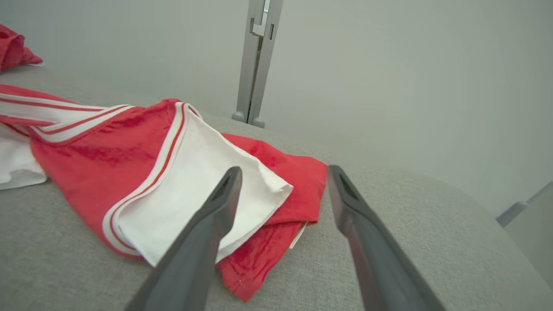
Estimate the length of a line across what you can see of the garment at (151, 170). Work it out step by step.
Physical size ~ 13.6 cm
Opposite edges: (120, 254), (178, 100)
Size in the image = sqrt((178 - 120)**2 + (254 - 100)**2) = 165 px
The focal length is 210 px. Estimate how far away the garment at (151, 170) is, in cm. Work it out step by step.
Depth = focal length * physical size / size in the image = 210 * 13.6 / 165 = 17.3 cm
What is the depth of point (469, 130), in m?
0.587
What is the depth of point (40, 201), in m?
0.172
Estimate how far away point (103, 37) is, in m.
0.616
